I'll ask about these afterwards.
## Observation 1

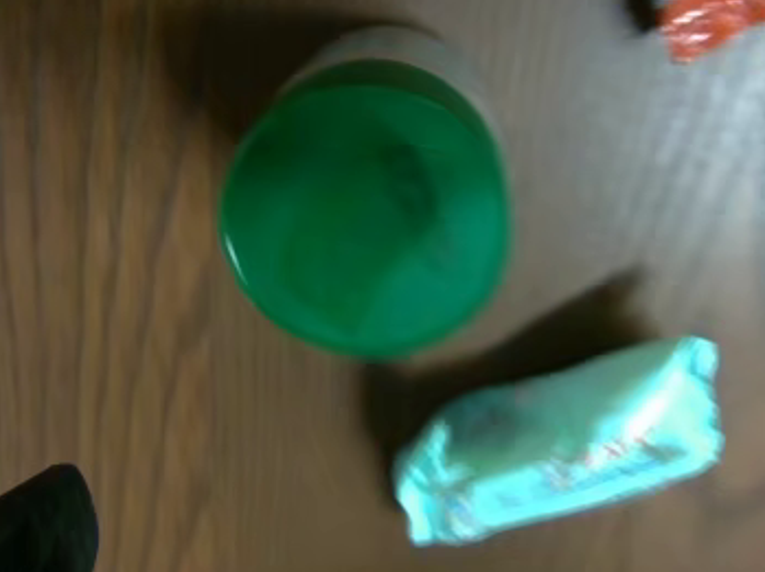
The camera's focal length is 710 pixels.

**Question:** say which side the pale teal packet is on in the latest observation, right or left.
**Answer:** right

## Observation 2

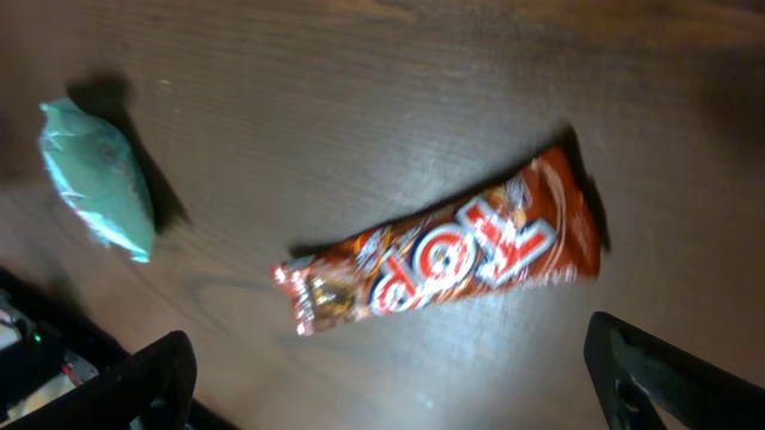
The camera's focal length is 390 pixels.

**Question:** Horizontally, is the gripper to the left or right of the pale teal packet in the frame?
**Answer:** right

